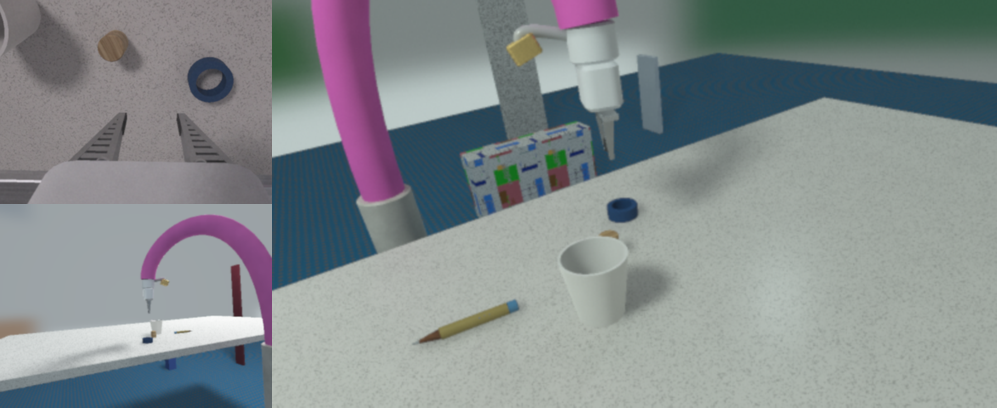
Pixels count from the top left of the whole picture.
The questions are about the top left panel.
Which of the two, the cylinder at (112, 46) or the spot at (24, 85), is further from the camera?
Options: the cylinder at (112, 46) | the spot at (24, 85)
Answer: the spot at (24, 85)
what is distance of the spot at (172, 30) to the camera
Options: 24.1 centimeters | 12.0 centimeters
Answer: 24.1 centimeters
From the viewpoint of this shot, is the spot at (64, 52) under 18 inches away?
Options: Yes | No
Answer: Yes
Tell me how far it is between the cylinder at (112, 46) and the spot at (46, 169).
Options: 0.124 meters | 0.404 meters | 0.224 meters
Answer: 0.224 meters
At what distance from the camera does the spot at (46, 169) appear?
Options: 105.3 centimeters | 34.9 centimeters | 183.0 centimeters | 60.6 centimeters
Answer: 34.9 centimeters
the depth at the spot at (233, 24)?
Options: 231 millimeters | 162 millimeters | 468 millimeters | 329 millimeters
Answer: 231 millimeters
